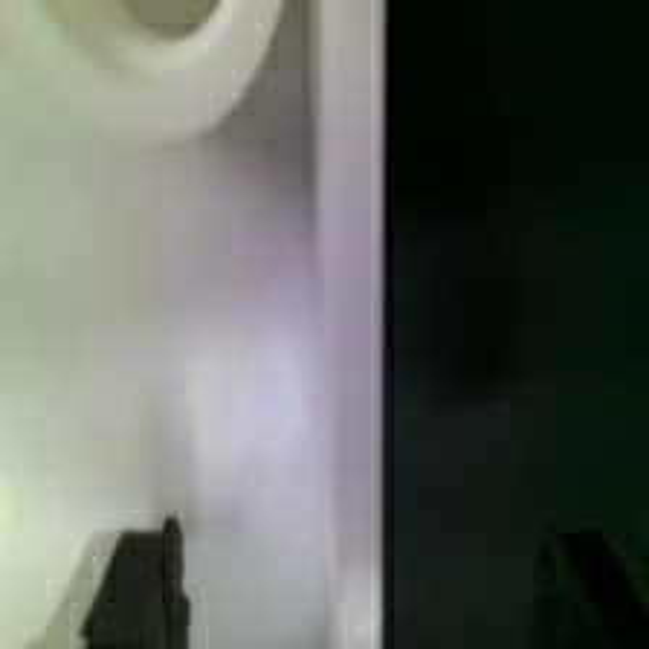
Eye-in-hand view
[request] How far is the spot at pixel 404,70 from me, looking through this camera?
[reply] 3.2 inches
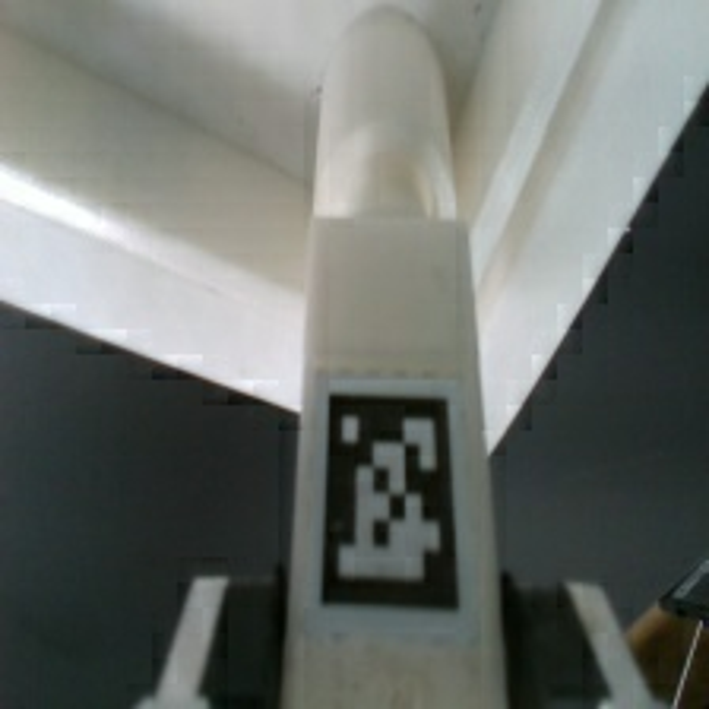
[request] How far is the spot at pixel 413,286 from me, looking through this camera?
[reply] 3.2 inches
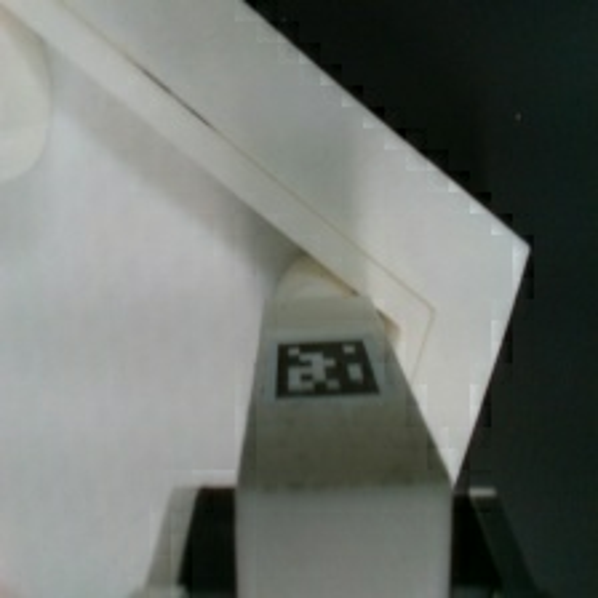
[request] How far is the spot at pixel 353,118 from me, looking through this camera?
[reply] 4.5 inches
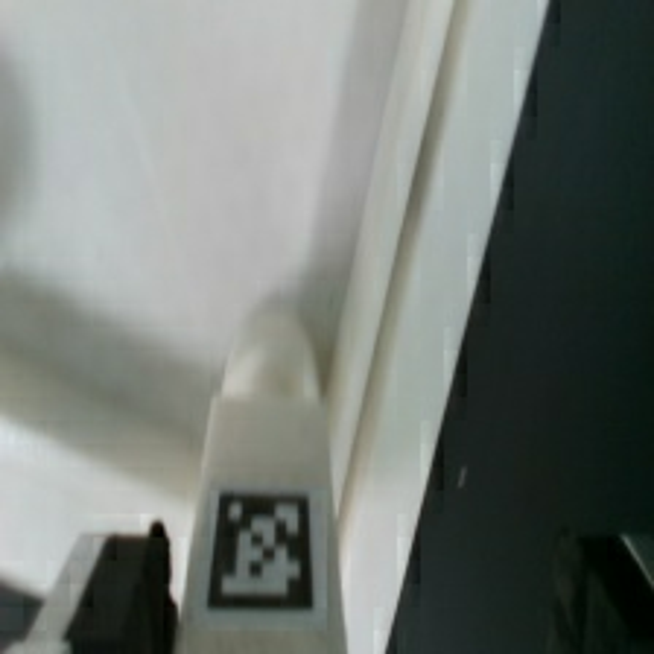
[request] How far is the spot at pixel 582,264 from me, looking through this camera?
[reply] 7.0 inches
